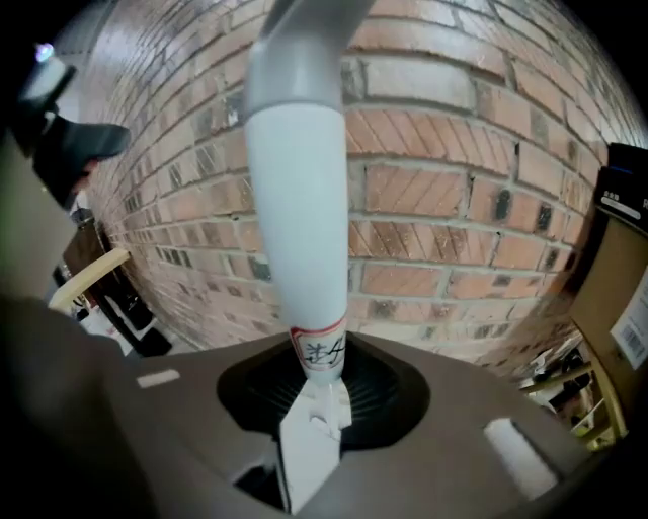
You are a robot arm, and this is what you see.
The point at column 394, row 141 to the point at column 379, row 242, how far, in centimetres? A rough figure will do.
Straight line: 11 centimetres.
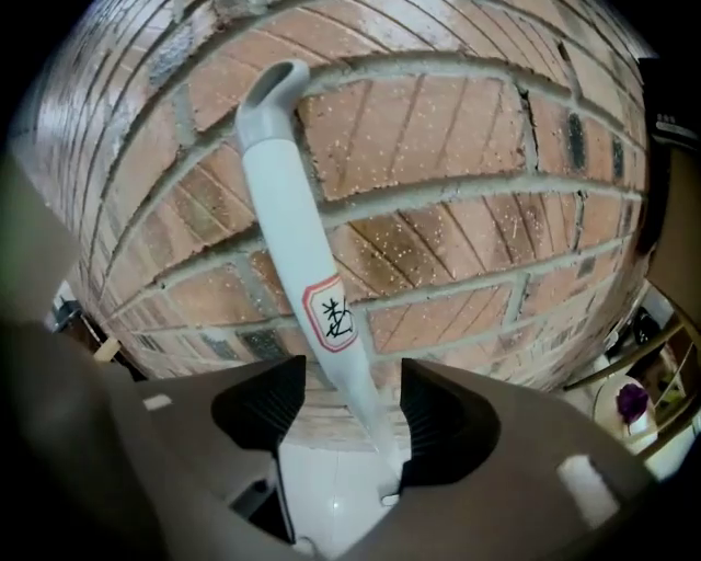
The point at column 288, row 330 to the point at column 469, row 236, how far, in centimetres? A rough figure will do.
Straight line: 13 centimetres.
